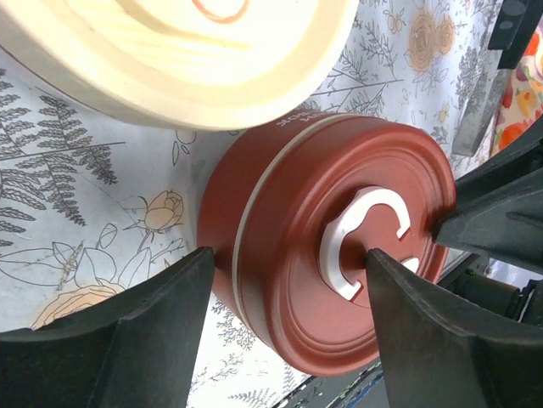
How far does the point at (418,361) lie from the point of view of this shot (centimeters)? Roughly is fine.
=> The point at (418,361) has a depth from the camera of 8 cm.
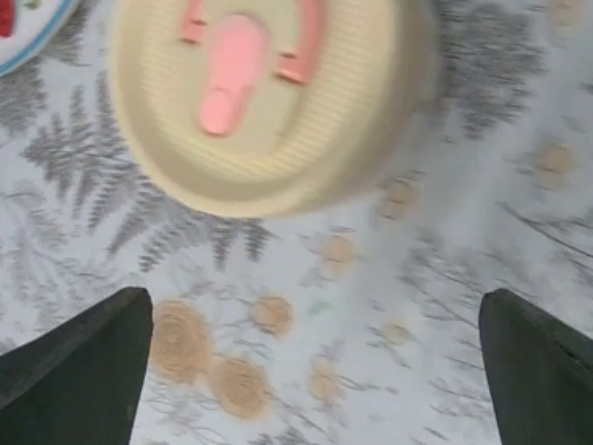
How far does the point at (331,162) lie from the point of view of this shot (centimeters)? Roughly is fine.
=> The point at (331,162) has a depth from the camera of 22 cm.
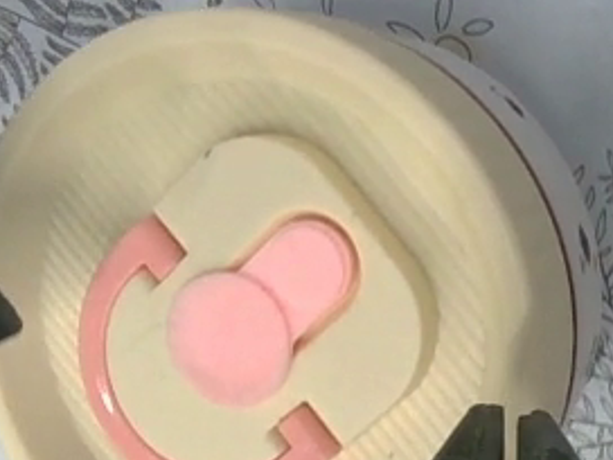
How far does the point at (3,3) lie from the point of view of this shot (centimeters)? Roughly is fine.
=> The point at (3,3) has a depth from the camera of 27 cm.
